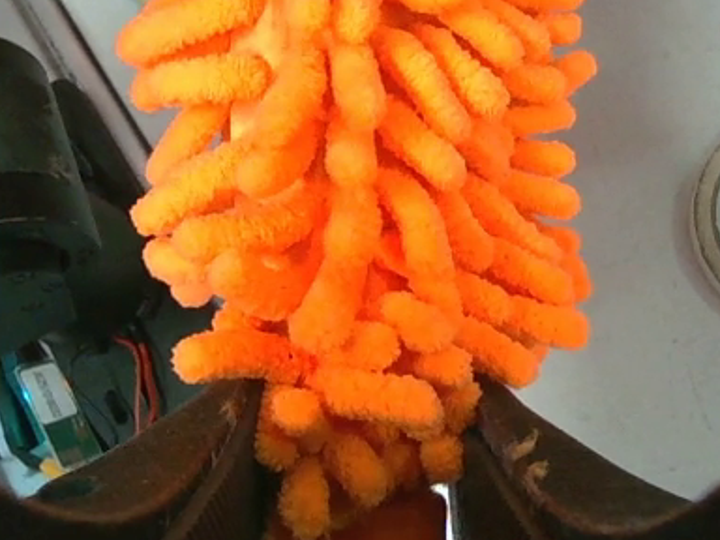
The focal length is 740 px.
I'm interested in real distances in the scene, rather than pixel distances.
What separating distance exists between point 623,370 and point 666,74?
124 millimetres

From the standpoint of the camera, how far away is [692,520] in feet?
0.132

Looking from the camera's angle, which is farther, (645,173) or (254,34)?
(645,173)

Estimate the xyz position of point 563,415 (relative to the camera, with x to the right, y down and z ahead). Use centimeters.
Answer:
(7.9, 5.6, 28.5)

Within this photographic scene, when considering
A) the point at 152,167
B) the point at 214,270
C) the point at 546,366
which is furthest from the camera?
the point at 546,366

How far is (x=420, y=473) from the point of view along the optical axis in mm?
113

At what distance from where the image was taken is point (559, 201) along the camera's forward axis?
0.142 metres

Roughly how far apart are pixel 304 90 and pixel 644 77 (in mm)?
238

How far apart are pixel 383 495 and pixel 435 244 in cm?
3.8

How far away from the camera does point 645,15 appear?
31.2cm

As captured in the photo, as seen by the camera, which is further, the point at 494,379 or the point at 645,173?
the point at 645,173

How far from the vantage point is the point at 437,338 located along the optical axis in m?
0.110

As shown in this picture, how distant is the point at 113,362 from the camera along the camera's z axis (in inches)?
12.53

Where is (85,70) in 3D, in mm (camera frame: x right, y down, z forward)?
(-135, -98, 368)

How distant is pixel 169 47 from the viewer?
0.125m

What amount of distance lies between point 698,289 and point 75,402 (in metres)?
0.258

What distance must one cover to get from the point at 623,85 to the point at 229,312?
24.7cm

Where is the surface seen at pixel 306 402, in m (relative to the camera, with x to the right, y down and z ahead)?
(-0.008, 0.019, 0.107)

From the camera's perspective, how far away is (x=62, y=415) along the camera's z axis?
312mm

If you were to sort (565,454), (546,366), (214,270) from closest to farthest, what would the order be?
(565,454) → (214,270) → (546,366)

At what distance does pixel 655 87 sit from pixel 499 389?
0.762 ft

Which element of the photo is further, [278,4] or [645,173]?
[645,173]

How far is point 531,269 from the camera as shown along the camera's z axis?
128 millimetres
